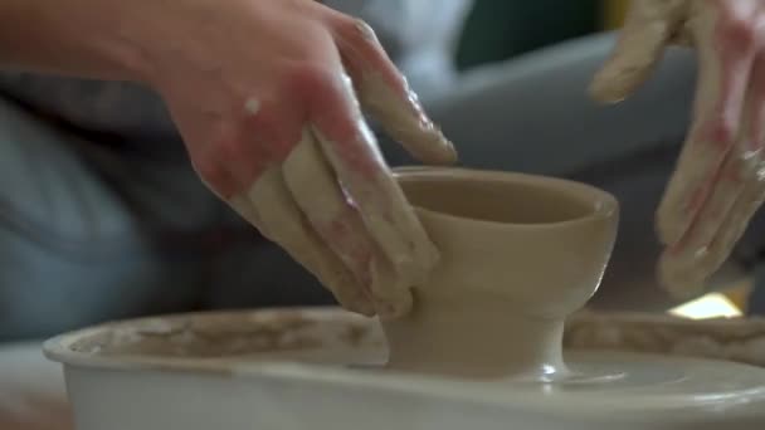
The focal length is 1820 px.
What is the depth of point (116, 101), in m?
1.11
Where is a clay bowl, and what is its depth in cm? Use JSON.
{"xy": [501, 270], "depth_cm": 77.0}
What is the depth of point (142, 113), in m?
1.11
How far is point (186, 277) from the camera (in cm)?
113.1
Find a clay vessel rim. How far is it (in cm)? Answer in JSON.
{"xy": [551, 184], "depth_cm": 81.9}
